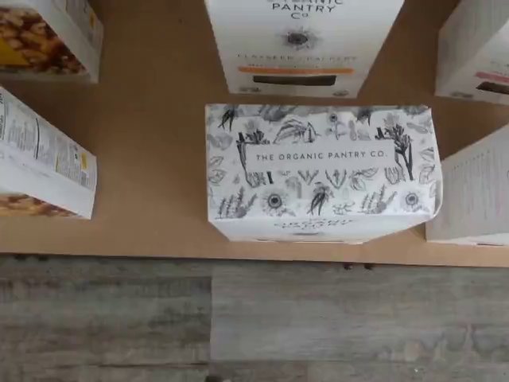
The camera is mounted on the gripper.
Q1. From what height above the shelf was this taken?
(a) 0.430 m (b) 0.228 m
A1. (a)

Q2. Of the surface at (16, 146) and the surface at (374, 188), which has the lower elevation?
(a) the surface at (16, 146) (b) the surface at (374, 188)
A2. (a)

